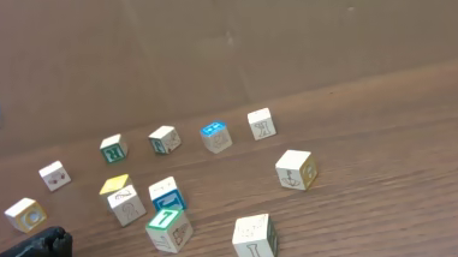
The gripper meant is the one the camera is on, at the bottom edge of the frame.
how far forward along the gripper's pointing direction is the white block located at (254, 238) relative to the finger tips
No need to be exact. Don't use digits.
Eighteen centimetres
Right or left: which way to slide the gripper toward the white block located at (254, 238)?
Left
